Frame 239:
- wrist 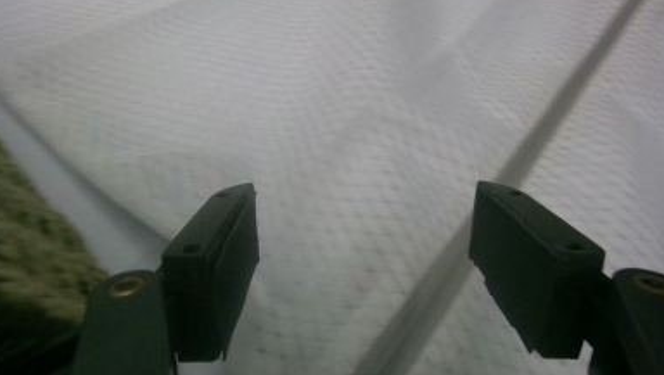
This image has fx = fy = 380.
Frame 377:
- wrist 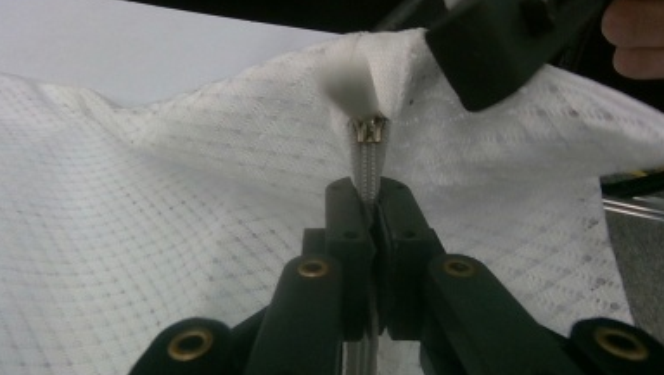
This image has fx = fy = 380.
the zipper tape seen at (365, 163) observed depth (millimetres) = 105
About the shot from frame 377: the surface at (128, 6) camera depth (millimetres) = 338
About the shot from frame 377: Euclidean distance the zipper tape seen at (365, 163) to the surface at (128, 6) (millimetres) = 345
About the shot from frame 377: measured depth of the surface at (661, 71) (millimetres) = 156
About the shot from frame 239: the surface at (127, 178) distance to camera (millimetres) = 155
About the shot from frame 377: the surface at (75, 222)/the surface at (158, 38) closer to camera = surface at (75, 222)
